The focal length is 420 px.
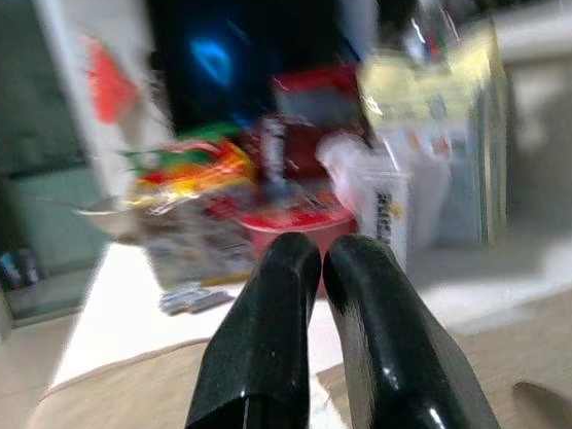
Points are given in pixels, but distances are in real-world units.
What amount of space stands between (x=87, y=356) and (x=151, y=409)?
10.7 cm

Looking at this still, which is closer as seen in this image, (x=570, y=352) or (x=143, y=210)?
(x=570, y=352)

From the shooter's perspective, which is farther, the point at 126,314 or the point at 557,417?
the point at 126,314

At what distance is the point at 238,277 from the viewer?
445mm

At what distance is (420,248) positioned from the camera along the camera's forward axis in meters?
0.426

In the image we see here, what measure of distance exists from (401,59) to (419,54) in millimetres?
18

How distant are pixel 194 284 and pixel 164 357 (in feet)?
0.364

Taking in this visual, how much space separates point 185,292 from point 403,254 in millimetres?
216

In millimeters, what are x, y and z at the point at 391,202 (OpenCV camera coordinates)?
(92, -11, 364)

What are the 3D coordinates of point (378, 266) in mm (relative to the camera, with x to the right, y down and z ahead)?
(17, 10, 79)

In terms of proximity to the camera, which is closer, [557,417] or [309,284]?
[309,284]

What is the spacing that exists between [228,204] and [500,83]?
0.291 m

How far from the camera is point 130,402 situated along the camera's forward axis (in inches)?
11.35

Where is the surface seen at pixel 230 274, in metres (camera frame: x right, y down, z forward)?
(-0.060, 0.065, 0.453)

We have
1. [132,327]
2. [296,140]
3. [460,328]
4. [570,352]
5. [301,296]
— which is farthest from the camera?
[296,140]

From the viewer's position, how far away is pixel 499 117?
0.411 m

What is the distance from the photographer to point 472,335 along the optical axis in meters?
0.290

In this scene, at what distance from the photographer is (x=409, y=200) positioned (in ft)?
1.178

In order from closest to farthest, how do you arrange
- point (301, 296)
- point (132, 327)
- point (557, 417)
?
point (301, 296) → point (557, 417) → point (132, 327)

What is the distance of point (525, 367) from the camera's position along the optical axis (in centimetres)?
25.5

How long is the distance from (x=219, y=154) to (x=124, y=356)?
21.7 centimetres

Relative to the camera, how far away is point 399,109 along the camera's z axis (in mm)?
441

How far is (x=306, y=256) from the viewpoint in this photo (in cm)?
8.9
